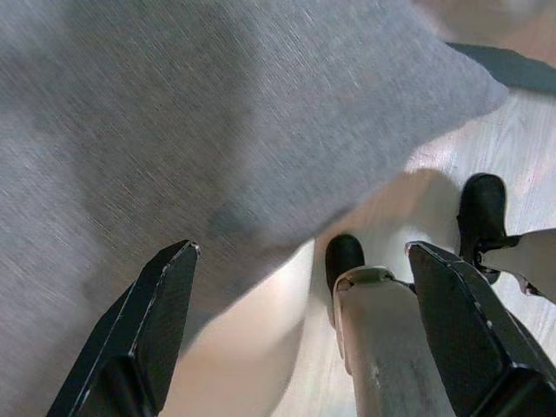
need distance the surface at 494,351 to the grey cushion near 173,114
(A) 11.4 centimeters (B) 22.7 centimeters
A
the surface at 484,196 vs the grey cushion near 173,114, which is further away
(A) the surface at 484,196 (B) the grey cushion near 173,114
A
What's the range from the camera to the surface at 494,351?
(A) 15.3 centimeters (B) 7.0 centimeters (C) 3.2 centimeters (D) 1.5 centimeters
B
